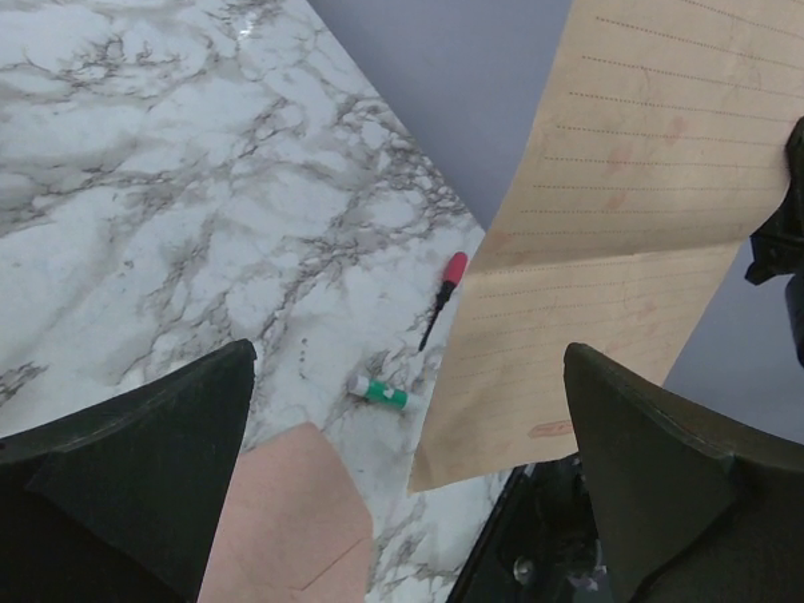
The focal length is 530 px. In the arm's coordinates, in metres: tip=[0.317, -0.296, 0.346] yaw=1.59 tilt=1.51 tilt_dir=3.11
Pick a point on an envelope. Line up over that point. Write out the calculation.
Envelope: pixel (291, 543)
Going straight down, the gripper lands at: (126, 531)
Gap right in the picture: about 0.123 m
Gap up in the picture: about 0.006 m (as if seen from straight overhead; perspective puts the point's pixel below the landing spot)
Picture right, in the arm's axes = (cos(yaw), sin(yaw)) = (cos(1.59), sin(1.59)) = (-0.019, 1.000)
Picture up, in the arm's axes = (-sin(yaw), cos(yaw)) = (-1.000, -0.019)
Move = gap right * picture right + gap up * picture up = 0.123 * (-0.019, 1.000) + 0.006 * (-1.000, -0.019) = (-0.008, 0.123) m
New position = tip + move = (0.317, -0.296) + (-0.008, 0.123) = (0.309, -0.173) m
Length of the move = sqrt((-0.008)^2 + 0.123^2) = 0.123 m
Lined up to begin with (within 0.02 m)? 0.123 >= 0.02, so no
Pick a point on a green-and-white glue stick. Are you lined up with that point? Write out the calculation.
Green-and-white glue stick: pixel (371, 389)
Going straight down, the gripper lands at: (126, 531)
Gap right in the picture: about 0.177 m
Gap up in the picture: about 0.149 m
Picture right, in the arm's axes = (cos(yaw), sin(yaw)) = (cos(1.59), sin(1.59)) = (-0.019, 1.000)
Picture up, in the arm's axes = (-sin(yaw), cos(yaw)) = (-1.000, -0.019)
Move = gap right * picture right + gap up * picture up = 0.177 * (-0.019, 1.000) + 0.149 * (-1.000, -0.019) = (-0.152, 0.174) m
New position = tip + move = (0.317, -0.296) + (-0.152, 0.174) = (0.165, -0.122) m
Length of the move = sqrt((-0.152)^2 + 0.174^2) = 0.231 m
Lined up (within 0.02 m)? 0.231 >= 0.02, so no
